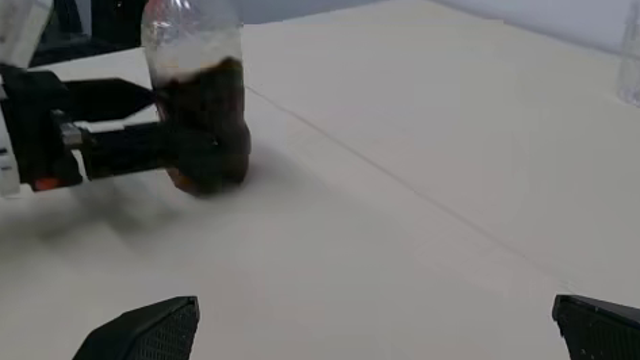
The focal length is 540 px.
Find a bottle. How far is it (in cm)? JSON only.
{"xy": [190, 26], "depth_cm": 30.3}
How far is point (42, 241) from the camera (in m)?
0.309
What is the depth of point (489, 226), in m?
0.329
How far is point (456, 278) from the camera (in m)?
0.290
